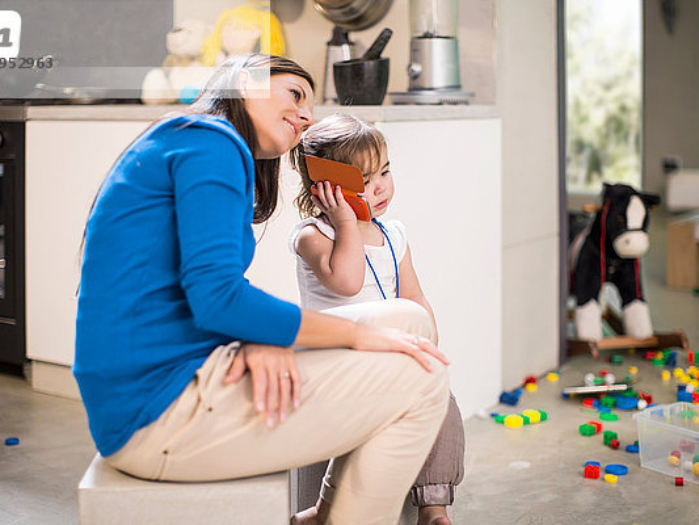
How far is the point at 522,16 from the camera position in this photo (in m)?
3.12

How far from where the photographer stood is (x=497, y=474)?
2.44 metres

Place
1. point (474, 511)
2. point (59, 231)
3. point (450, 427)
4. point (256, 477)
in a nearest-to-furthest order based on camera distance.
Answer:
1. point (256, 477)
2. point (450, 427)
3. point (474, 511)
4. point (59, 231)

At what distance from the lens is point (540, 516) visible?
7.09ft

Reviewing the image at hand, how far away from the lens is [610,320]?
4023mm

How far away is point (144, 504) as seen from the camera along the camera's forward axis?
4.50 ft

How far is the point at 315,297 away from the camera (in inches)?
79.0

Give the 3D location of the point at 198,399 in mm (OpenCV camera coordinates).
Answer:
(-220, 200, 1371)

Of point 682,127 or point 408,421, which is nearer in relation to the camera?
point 408,421

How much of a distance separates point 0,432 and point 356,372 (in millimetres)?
1795

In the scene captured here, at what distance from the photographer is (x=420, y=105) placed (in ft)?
9.10

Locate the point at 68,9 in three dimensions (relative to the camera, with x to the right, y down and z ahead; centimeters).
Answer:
(-70, -63, 233)

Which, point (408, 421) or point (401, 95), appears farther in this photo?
point (401, 95)

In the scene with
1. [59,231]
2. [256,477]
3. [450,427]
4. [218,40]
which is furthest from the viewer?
[59,231]

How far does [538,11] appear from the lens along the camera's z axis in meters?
3.23

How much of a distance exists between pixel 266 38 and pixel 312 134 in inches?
39.4

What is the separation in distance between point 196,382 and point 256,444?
0.13 meters

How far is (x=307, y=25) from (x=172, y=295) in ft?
7.35

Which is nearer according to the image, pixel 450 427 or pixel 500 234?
pixel 450 427

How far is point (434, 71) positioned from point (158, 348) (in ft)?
5.86

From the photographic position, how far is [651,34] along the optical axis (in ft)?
25.7

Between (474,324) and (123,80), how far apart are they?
4.15ft

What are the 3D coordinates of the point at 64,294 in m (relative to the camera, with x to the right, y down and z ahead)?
(-0.95, 0.11, 3.13)
